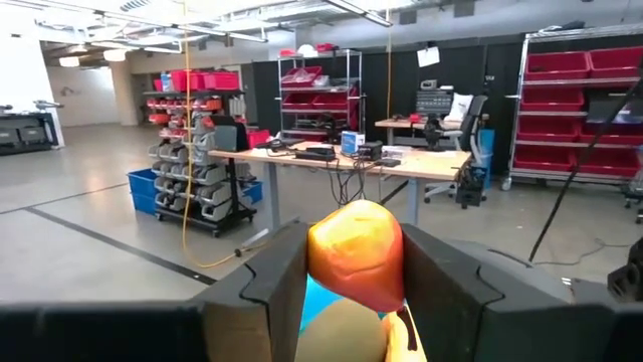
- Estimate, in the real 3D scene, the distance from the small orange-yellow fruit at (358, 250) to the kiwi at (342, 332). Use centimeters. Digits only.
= 14
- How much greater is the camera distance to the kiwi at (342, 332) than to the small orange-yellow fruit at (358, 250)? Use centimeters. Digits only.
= 12
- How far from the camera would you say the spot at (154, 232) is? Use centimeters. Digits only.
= 290
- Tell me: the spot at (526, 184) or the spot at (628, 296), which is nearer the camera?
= spot at (628, 296)
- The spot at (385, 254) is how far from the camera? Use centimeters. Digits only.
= 9
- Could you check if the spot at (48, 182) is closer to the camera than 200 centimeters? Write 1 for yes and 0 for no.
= 0
